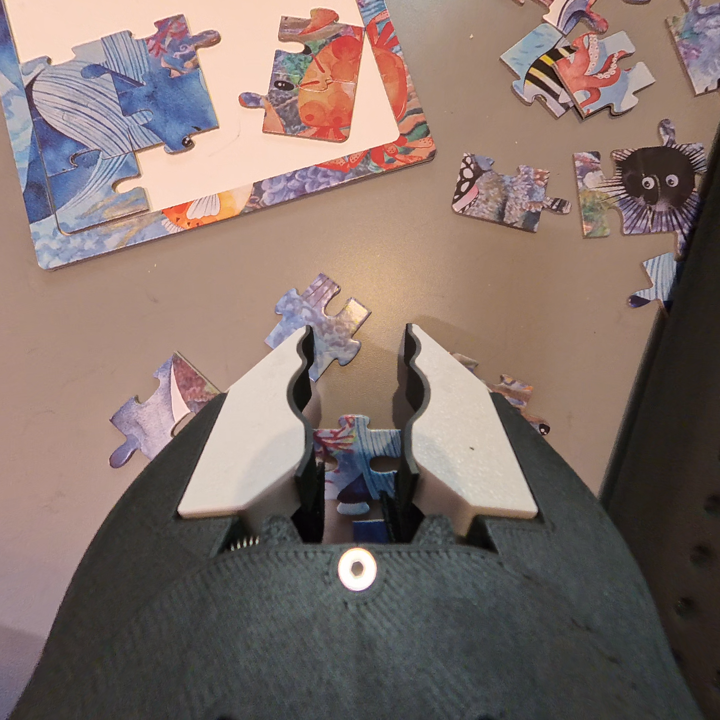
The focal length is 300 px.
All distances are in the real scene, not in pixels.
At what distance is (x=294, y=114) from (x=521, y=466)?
0.20 m

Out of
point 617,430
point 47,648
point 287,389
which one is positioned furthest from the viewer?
point 617,430

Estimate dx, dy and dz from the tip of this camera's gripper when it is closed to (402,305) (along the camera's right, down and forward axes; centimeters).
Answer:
(2.2, -1.3, 0.5)

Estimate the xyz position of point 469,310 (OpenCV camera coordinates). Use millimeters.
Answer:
(57, -26, 156)

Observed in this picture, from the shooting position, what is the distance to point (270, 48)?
6.62 inches

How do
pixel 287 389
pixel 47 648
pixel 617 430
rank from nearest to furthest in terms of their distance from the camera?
pixel 47 648 < pixel 287 389 < pixel 617 430

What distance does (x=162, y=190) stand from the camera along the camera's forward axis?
0.531 ft

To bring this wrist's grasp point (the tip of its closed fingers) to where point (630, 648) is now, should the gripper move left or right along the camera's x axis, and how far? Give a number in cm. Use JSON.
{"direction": "right", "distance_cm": 3.9}

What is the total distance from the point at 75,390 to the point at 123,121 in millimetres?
146

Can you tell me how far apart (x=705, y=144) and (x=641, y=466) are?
175 millimetres

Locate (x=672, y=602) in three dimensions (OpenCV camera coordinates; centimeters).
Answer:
(12.9, 10.0, 12.5)

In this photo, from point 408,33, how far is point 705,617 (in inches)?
12.27

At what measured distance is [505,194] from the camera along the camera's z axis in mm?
161

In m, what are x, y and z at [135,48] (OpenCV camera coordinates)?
(-0.123, -0.171, 0.166)

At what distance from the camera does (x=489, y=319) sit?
15.6cm

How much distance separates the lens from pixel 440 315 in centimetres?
15.6

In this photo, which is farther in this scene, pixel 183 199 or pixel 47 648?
pixel 183 199

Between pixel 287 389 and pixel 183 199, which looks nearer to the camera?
pixel 287 389

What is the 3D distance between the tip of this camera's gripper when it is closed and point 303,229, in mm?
62

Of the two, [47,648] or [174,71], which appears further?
[174,71]

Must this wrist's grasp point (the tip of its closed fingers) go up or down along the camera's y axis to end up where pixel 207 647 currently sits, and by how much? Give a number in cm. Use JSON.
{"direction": "down", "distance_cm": 5.5}

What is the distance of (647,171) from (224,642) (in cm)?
25.1

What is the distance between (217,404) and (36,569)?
157 mm

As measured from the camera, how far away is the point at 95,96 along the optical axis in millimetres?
164

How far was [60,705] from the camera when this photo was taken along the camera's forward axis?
0.04 meters

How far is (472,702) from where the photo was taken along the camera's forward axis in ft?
0.12

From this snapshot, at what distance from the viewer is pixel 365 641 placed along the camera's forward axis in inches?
1.65
